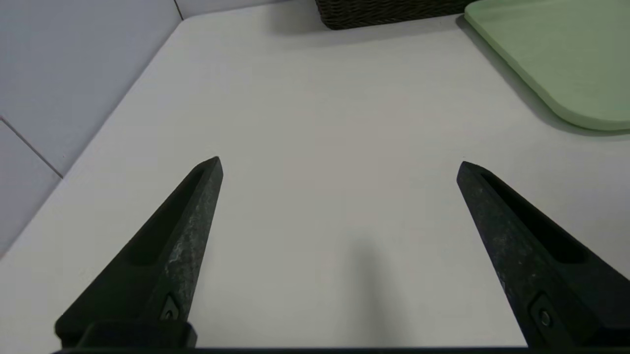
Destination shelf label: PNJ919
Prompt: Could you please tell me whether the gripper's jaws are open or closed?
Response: The gripper's jaws are open.

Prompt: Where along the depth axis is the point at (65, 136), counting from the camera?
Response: about 30.0 centimetres

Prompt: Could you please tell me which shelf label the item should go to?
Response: PNJ919

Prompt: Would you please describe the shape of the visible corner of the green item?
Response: Its visible corner is rounded.

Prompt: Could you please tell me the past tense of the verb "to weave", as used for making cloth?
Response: Wove

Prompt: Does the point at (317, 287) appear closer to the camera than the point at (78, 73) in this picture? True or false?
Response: true

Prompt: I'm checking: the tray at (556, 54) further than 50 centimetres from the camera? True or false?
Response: false

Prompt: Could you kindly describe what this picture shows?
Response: Two black gripper fingers reach over a mostly bare white surface, with part of a dark woven basket and a flat light green item near the far edge.

